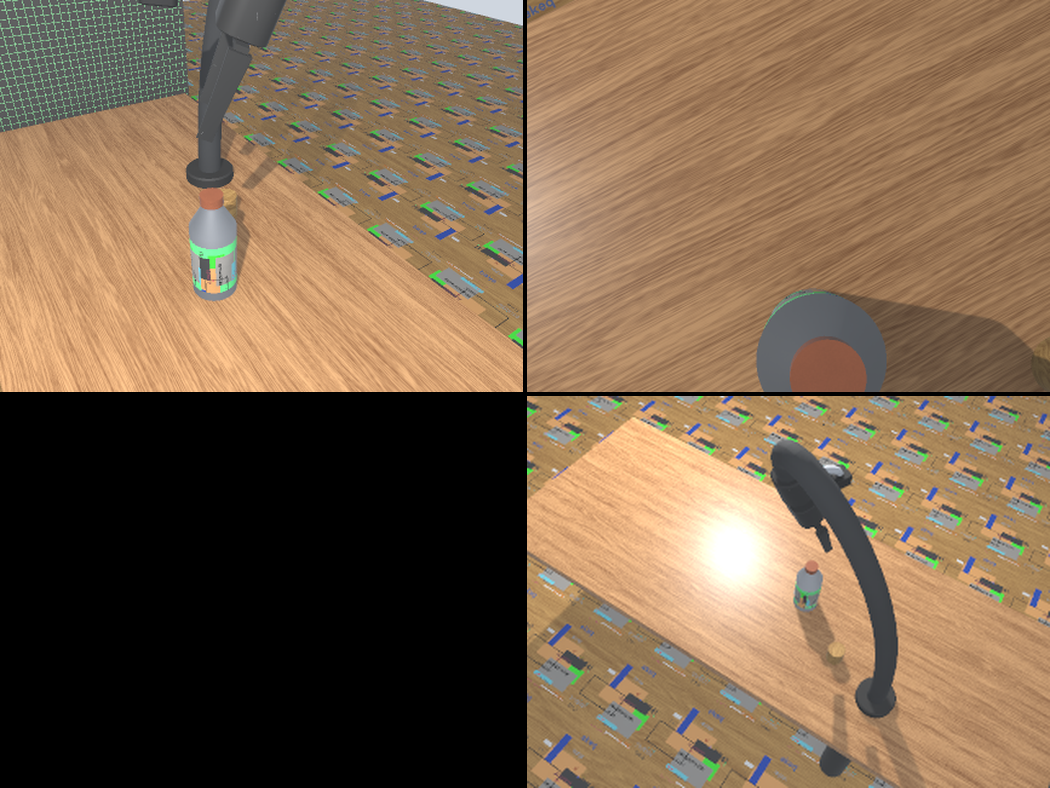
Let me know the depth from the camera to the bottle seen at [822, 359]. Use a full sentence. From where the picture was taken, the bottle seen at [822, 359] is about 22.0 centimeters away.
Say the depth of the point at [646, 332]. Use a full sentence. The point at [646, 332] has a depth from the camera of 37.3 centimeters.
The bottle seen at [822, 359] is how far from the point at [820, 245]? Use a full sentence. Going straight from the point at [820, 245] to the bottle seen at [822, 359] covers 16.4 centimeters.
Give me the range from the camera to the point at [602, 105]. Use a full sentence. The distance from the camera to the point at [602, 105] is 39.4 centimeters.
